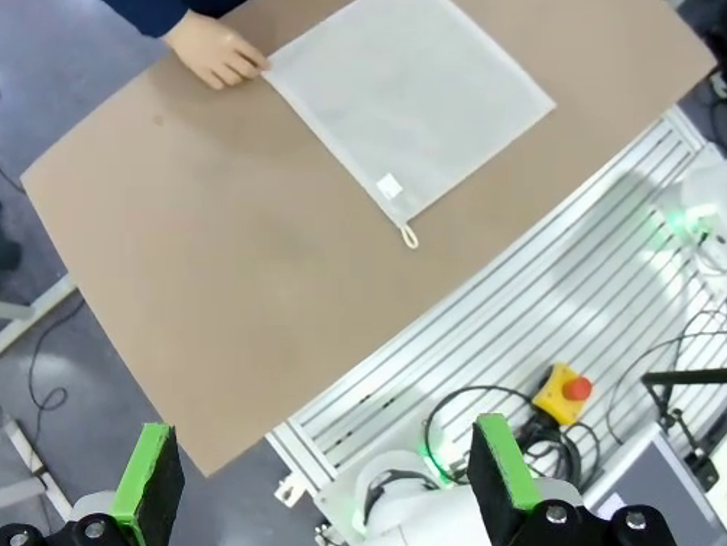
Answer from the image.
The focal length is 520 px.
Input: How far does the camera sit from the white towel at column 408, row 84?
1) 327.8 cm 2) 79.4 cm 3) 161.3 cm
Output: 2)
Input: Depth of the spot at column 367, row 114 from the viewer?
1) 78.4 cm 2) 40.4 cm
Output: 1)
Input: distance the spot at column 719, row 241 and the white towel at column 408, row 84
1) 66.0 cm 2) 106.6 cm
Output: 1)
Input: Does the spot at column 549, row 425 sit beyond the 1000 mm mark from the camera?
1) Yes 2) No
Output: 2)
